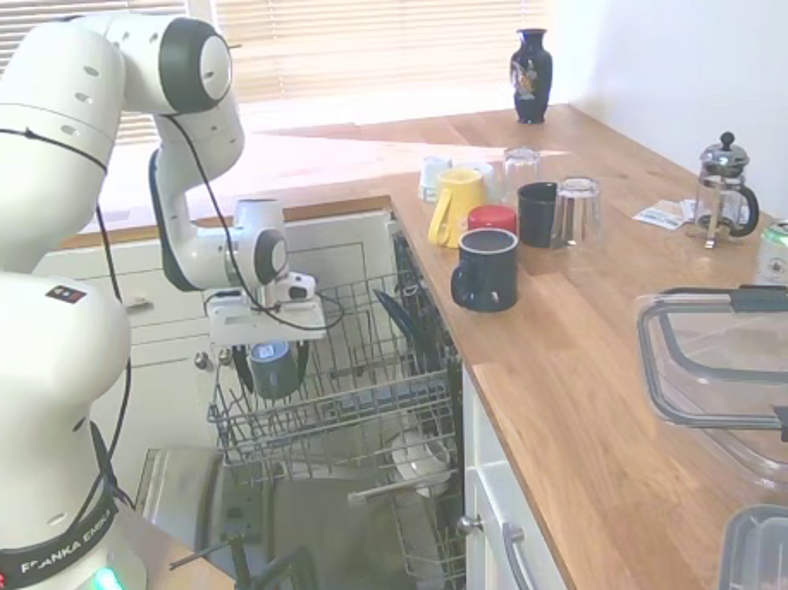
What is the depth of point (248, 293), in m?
1.129
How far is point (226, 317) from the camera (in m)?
1.159
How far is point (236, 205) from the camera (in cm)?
110.8
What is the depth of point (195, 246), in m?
1.026
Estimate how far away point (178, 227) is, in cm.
99.5
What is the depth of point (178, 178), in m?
0.911
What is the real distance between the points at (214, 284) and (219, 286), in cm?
0.9
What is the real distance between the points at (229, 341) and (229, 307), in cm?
6.3
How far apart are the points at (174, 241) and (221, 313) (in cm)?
19.8
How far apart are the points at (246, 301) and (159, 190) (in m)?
0.275
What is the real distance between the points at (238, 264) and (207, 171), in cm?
18.1
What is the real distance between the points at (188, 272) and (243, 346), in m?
0.212
